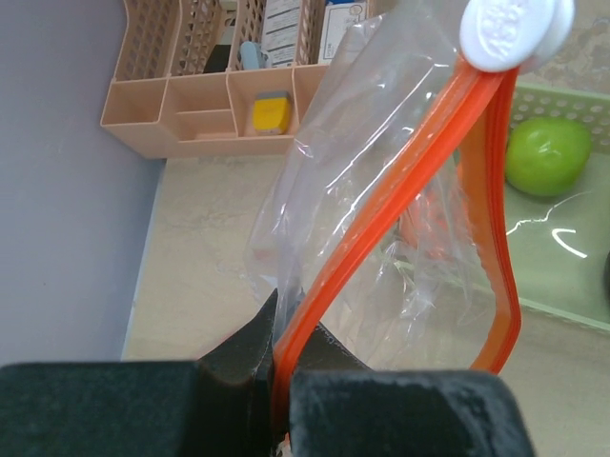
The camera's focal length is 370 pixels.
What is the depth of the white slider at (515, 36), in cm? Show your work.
Physical size ≈ 1.7 cm
Endpoints: (460, 36), (567, 36)
Size in pixels = 567 - 460 = 107 px
Distance from the camera = focal length * physical size / size in pixels = 370 * 1.7 / 107 = 5.9 cm
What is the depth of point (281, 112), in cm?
44.3
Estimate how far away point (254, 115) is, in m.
0.45
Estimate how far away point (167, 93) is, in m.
0.44
